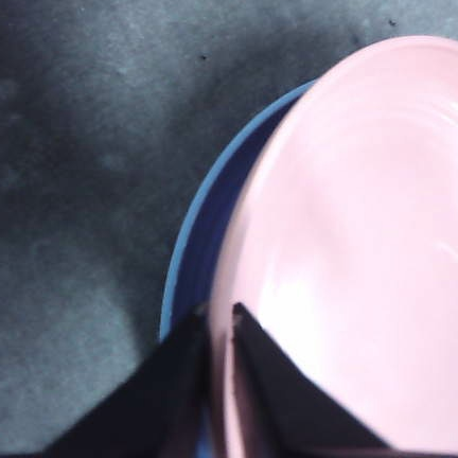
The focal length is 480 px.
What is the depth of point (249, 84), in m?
0.199
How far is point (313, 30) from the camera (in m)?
0.212
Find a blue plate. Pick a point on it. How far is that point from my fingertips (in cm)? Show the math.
Where the fingertips would meet: pixel (223, 319), depth ≈ 12.3 cm
Blue plate: pixel (203, 235), depth ≈ 16.5 cm
Ahead = object depth - fingertip depth = 16.5 - 12.3 = 4.2 cm
Right of the fingertips ≈ -0.7 cm
Down from the fingertips ≈ -1.9 cm
Straight-line distance = sqrt(ahead^2 + right^2 + down^2) = sqrt(4.2^2 + (-0.7)^2 + (-1.9)^2) = 4.7 cm
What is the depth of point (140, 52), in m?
0.185
